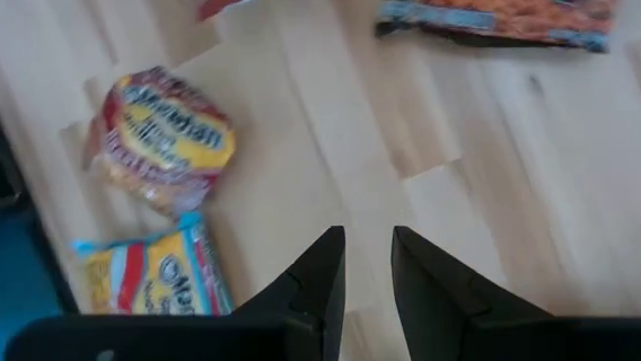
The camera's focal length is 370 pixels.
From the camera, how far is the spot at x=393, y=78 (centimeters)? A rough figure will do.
around 25 centimeters

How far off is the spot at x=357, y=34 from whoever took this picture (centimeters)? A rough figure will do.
around 25 centimeters

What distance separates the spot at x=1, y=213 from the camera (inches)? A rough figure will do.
around 13 inches

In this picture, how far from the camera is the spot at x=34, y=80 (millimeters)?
around 340 millimeters

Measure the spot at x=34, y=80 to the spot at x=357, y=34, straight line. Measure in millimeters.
around 298 millimeters

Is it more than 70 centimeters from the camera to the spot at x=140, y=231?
nope

